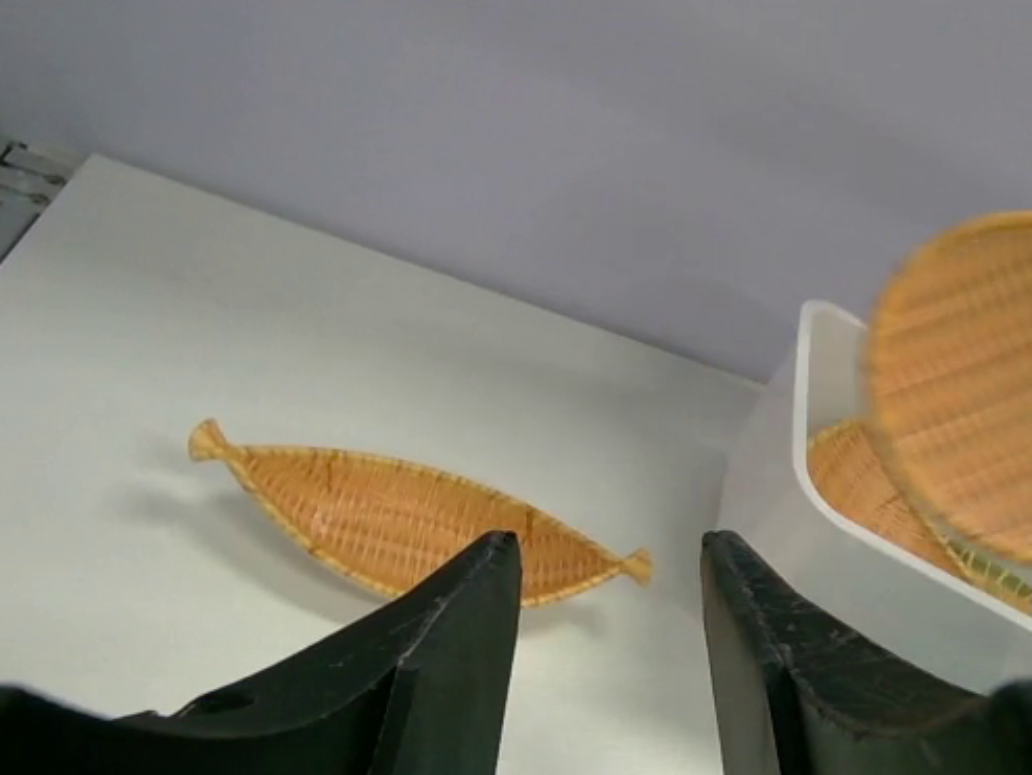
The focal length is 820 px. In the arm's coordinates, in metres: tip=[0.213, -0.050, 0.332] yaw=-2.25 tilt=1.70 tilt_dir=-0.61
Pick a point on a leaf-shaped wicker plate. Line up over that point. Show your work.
Leaf-shaped wicker plate: pixel (393, 519)
Going straight down, the gripper lands: below the picture
Gap right in the picture ≈ -0.018 m
Gap up in the picture ≈ 0.263 m
Picture right, in the arm's axes = (cos(yaw), sin(yaw)) = (cos(-2.25), sin(-2.25)) = (-0.628, -0.778)
Picture up, in the arm's axes = (-sin(yaw), cos(yaw)) = (0.778, -0.628)
Move = gap right × picture right + gap up × picture up = -0.018 × (-0.628, -0.778) + 0.263 × (0.778, -0.628) = (0.216, -0.151) m
New position = tip + move = (0.213, -0.050) + (0.216, -0.151) = (0.429, -0.201) m
Distance to move = √(0.216² + (-0.151)²) = 0.264 m
Lined up before moving (within 0.02 m)? 0.264 ≥ 0.02, so no
